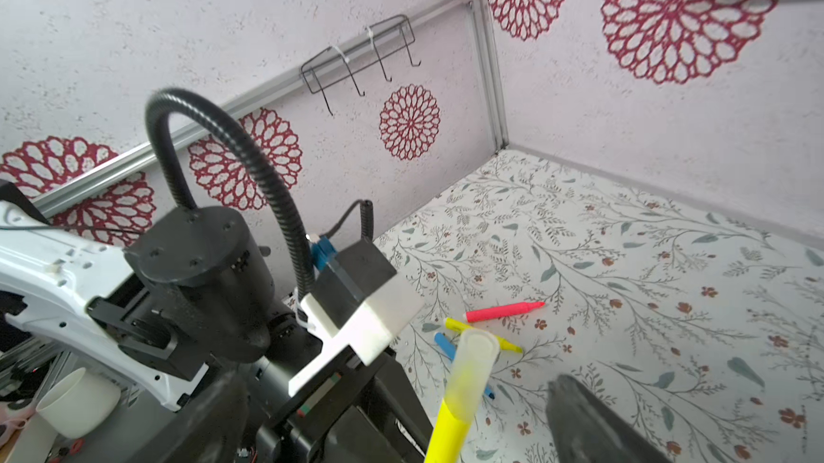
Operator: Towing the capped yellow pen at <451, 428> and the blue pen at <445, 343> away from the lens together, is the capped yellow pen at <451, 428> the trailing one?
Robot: Yes.
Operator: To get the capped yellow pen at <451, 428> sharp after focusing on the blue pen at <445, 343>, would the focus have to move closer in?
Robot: Yes.
